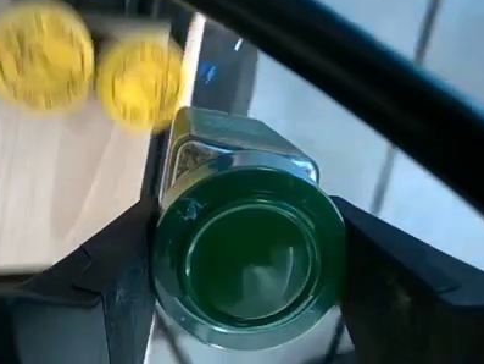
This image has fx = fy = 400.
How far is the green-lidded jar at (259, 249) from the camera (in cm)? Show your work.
Actual span ≈ 4.1 cm
Edge pixels: (154, 249), (344, 249)
Span in the image = 344 - 154 = 190 px
Depth = focal length * actual span / span in the image = 400 * 4.1 / 190 = 8.6 cm
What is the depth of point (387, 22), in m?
1.62
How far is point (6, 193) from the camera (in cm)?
29.2
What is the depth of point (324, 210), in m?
0.09
